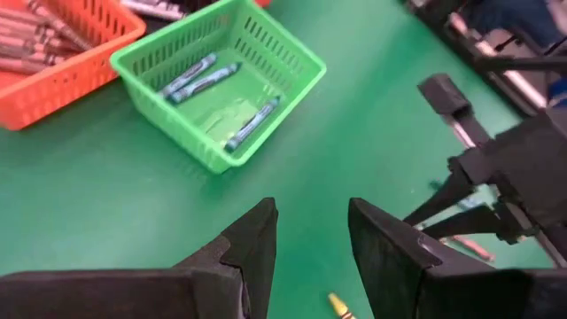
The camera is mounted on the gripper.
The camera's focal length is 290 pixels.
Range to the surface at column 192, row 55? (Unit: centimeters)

It's roughly 26.3 cm from the lens.

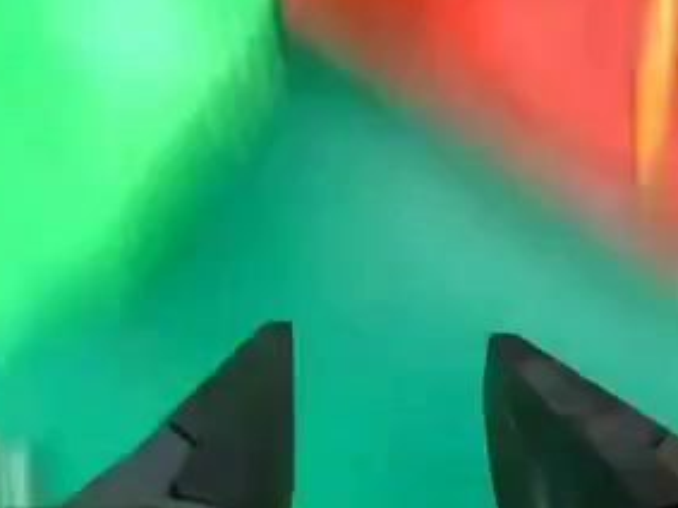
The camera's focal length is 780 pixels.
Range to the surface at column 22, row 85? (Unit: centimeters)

It's roughly 24.4 cm from the lens.

